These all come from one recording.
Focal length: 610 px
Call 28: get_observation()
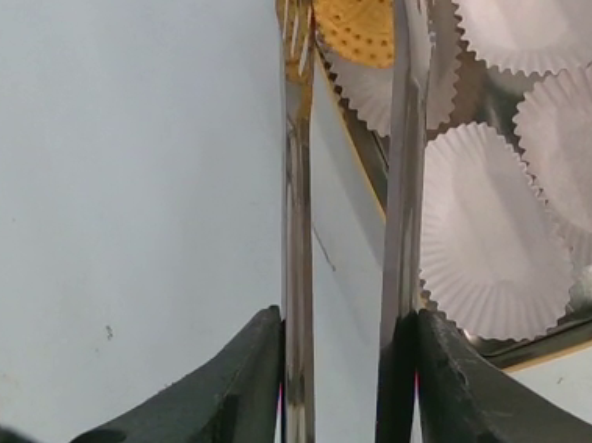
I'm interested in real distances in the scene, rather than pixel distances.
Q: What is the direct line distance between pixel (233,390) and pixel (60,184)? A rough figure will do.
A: 307 mm
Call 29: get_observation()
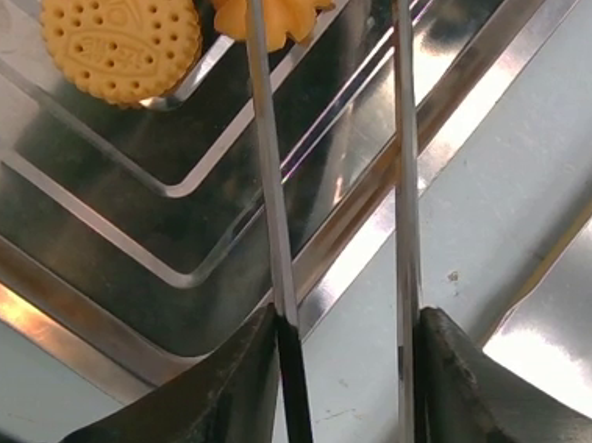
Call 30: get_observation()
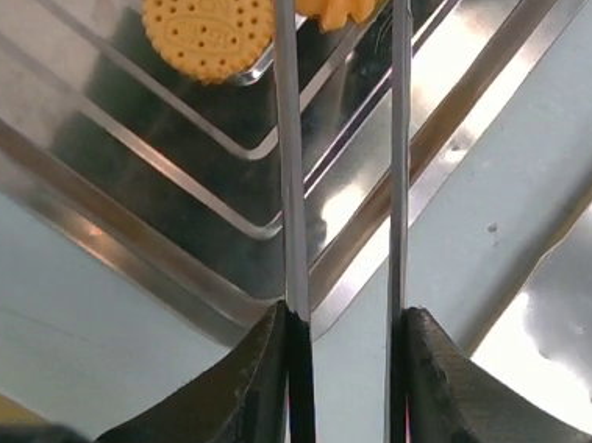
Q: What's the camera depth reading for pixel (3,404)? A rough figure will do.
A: 252 mm
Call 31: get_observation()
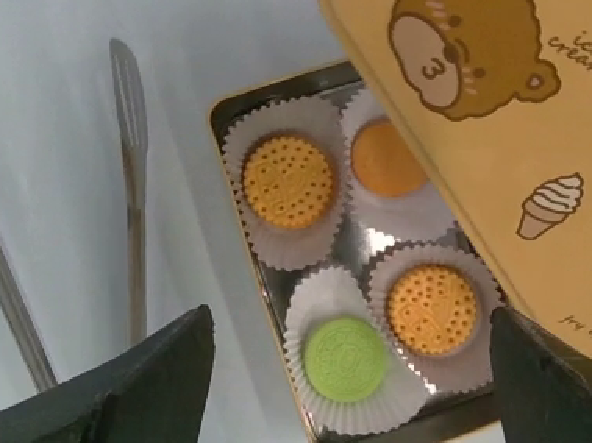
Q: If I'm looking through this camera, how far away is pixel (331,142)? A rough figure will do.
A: 322 mm
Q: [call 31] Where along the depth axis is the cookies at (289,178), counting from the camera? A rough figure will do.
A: 327 mm
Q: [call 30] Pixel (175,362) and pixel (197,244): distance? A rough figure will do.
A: 51 mm
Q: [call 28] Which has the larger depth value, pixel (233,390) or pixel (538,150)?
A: pixel (538,150)
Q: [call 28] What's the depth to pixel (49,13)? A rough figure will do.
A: 374 mm
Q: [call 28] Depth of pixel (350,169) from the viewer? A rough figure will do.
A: 293 mm
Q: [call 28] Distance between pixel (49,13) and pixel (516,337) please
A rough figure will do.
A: 317 mm
